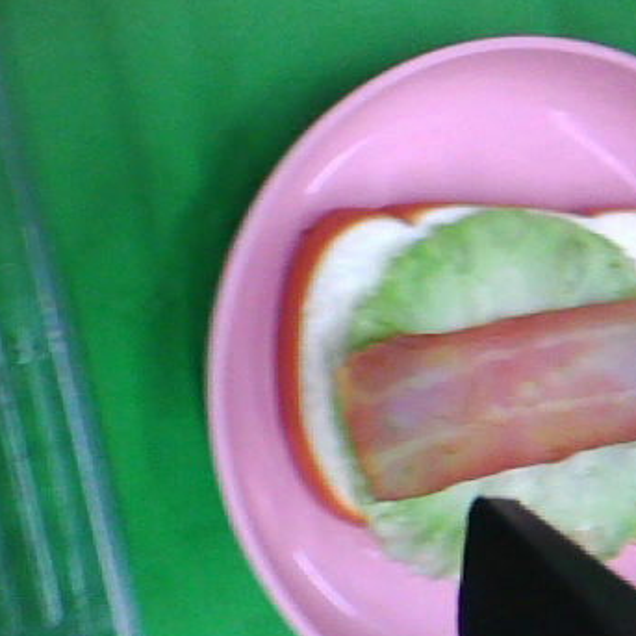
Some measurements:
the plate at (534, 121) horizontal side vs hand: right
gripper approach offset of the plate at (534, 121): 18.6 centimetres
